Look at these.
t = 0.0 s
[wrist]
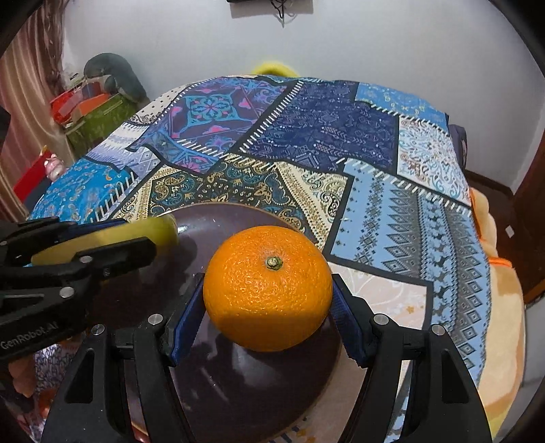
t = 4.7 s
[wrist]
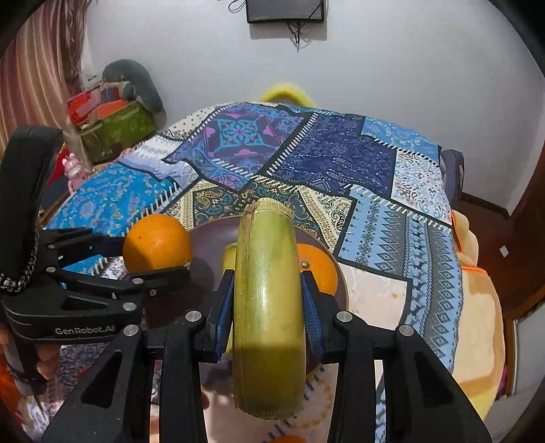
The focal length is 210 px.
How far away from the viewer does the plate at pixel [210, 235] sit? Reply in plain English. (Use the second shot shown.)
The z-distance from the camera to the plate at pixel [210, 235] is 23.6 centimetres.
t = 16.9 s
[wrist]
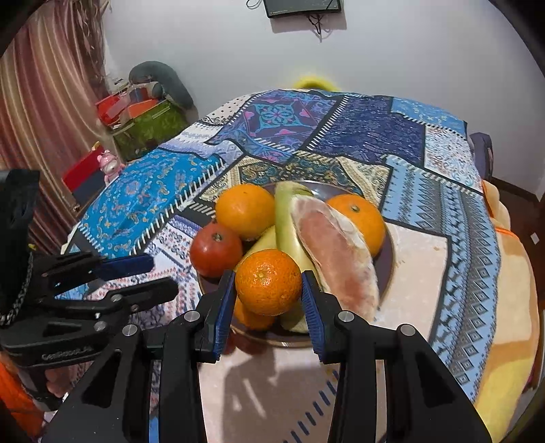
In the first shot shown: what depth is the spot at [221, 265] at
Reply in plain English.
From the lens, the spot at [221, 265] is about 9.4 centimetres away.
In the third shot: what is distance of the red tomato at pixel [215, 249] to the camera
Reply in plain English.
The camera is separated from the red tomato at pixel [215, 249] by 16.7 centimetres.
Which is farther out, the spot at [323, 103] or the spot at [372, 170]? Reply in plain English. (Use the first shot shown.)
Of the spot at [323, 103] and the spot at [372, 170], the one farther from the camera is the spot at [323, 103].
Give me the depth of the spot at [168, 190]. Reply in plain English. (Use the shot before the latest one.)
The depth of the spot at [168, 190] is 29.1 centimetres.
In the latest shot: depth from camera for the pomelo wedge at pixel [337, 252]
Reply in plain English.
Relative to the camera, the pomelo wedge at pixel [337, 252] sits at a depth of 13.1 centimetres.
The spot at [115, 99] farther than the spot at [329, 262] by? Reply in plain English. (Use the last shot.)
The spot at [115, 99] is farther from the camera than the spot at [329, 262] by 97.8 centimetres.
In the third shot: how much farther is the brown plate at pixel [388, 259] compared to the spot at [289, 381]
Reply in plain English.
Along the optical axis, the brown plate at pixel [388, 259] is offset behind the spot at [289, 381] by 3.6 centimetres.
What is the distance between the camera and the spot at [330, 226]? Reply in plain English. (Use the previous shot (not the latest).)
Judging by eye, the spot at [330, 226] is 26.0 centimetres from the camera.
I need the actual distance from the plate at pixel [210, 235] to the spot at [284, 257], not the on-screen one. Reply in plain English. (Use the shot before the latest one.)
distance from the plate at pixel [210, 235] to the spot at [284, 257] is roughly 14.9 centimetres
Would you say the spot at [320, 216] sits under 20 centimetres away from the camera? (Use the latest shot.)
Yes.
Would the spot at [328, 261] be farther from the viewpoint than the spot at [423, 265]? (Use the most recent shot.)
No.
